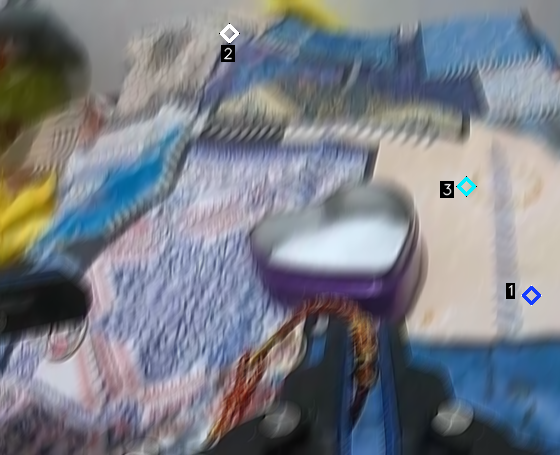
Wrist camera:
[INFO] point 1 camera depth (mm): 207
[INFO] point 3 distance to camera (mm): 303
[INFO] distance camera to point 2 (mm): 704
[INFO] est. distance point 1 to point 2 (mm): 652
